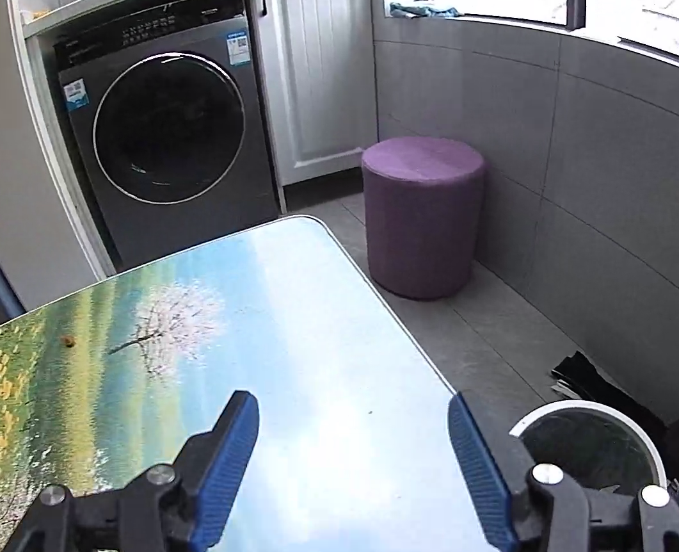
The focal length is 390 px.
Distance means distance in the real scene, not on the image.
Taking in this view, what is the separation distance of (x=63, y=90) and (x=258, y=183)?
739 mm

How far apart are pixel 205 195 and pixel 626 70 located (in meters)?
1.209

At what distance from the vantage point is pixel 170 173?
1.134 m

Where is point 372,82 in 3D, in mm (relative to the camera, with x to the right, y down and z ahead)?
(115, -706, 1311)

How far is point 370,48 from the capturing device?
4.014ft

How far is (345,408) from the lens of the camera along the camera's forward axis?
0.264 meters

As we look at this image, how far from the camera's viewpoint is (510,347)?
87.1 centimetres

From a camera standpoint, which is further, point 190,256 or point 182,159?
point 182,159

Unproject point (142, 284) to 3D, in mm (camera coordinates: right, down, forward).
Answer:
(-222, 7, 404)

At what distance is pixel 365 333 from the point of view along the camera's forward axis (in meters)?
0.319

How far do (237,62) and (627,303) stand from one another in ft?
4.008

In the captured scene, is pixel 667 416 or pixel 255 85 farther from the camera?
pixel 255 85

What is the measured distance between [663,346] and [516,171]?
538 mm

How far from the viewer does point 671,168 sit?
486mm

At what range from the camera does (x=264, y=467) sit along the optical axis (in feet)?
0.762

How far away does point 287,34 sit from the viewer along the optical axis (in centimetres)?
108.7

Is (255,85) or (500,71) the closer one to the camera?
(500,71)

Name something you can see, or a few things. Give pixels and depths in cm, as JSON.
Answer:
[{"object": "picture-printed table", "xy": [116, 374], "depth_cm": 30.4}, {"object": "small brown scrap", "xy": [70, 340], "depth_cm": 33.9}]
